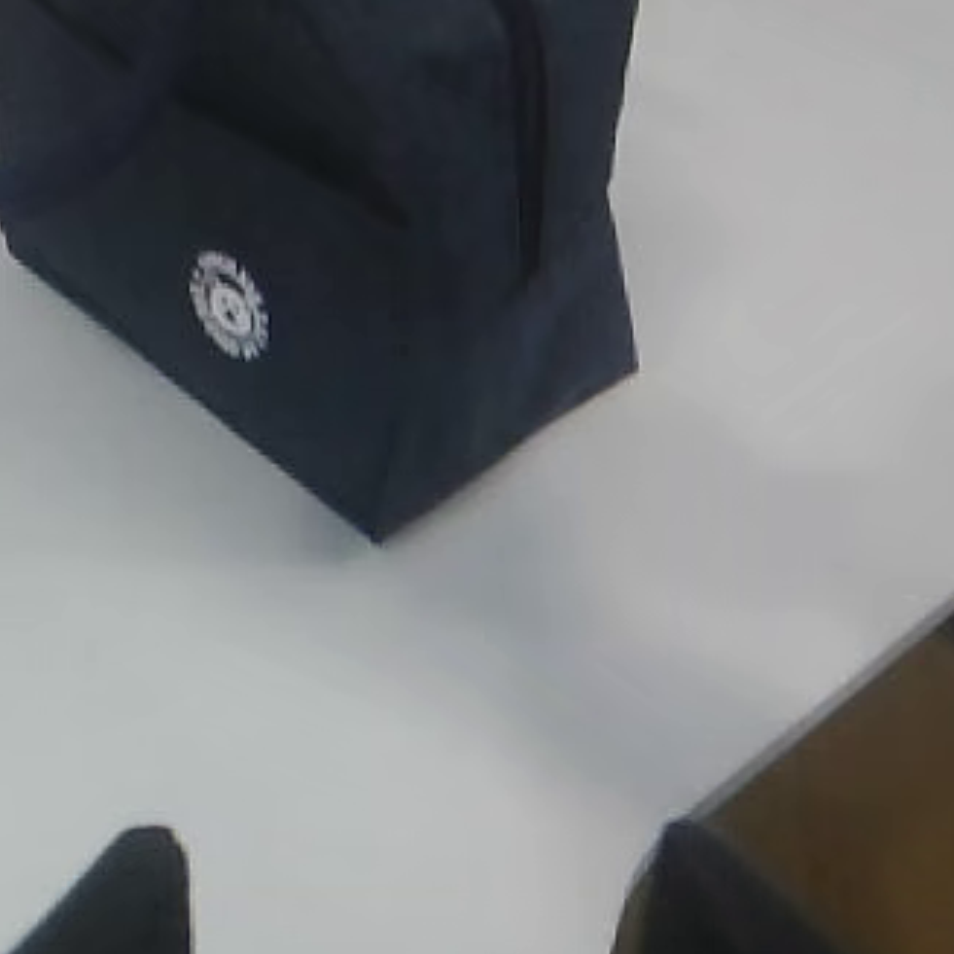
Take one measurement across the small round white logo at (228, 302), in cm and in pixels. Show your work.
True size ≈ 3.4 cm
Edge pixels: (205, 255), (256, 357)
Size in the image = √((256 − 205)² + (357 − 255)²) = 114 px
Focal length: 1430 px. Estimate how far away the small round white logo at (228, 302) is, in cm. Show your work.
Depth = focal length × true size / size in the image = 1430 × 3.4 / 114 = 42.6 cm
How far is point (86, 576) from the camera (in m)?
0.459
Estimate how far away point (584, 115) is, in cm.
38.3
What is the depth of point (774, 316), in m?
0.507
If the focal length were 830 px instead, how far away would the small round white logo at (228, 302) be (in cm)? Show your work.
Depth = focal length × true size / size in the image = 830 × 3.4 / 114 = 24.8 cm
